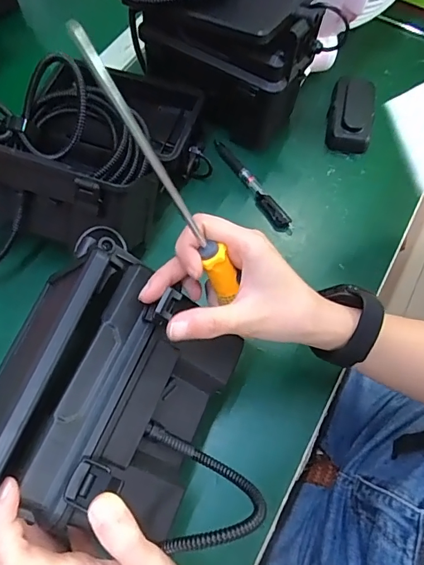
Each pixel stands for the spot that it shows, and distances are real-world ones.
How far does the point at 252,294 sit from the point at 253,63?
0.858 feet

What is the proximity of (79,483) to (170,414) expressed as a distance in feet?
0.279

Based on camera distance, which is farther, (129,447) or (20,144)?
(20,144)

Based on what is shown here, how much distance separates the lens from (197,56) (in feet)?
1.478

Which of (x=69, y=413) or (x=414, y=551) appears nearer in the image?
(x=69, y=413)

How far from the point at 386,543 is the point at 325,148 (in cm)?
41.5

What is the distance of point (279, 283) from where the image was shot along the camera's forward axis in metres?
0.299

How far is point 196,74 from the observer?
475mm

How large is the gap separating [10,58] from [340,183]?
536 mm

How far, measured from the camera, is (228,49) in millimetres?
427

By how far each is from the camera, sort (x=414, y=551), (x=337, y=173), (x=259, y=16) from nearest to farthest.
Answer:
(x=414, y=551) < (x=259, y=16) < (x=337, y=173)

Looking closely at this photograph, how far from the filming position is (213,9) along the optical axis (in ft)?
1.372

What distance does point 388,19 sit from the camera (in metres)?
0.586

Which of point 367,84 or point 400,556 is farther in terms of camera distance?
point 367,84

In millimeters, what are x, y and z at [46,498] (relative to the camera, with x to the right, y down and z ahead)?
(-95, 124, 252)

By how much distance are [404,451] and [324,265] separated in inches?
8.23

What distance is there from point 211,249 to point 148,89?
284mm

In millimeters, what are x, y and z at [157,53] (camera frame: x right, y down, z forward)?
(-59, -249, 479)

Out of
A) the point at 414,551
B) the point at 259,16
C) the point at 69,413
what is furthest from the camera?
the point at 259,16

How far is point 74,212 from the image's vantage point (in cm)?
37.4

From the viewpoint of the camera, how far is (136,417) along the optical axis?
0.956 ft

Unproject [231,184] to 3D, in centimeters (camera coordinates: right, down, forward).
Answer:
(2.2, -11.1, 49.8)

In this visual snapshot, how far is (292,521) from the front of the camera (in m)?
0.515
